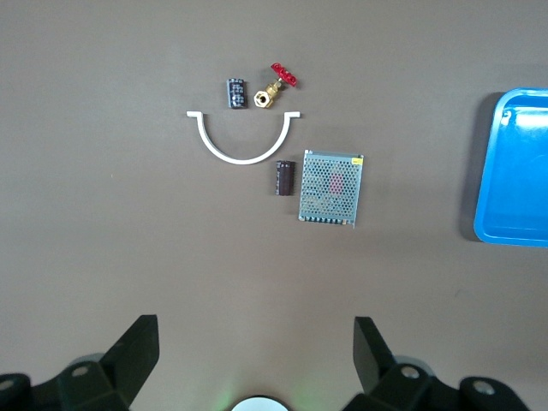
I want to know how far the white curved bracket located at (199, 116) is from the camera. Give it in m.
0.581 m
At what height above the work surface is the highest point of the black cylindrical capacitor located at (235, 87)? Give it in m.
0.025 m
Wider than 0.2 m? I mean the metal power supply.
no
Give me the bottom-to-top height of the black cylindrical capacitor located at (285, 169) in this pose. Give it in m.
0.025 m
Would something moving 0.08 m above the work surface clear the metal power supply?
yes
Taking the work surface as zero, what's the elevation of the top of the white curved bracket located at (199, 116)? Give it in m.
0.024 m
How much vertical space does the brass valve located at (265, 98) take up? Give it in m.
0.040 m
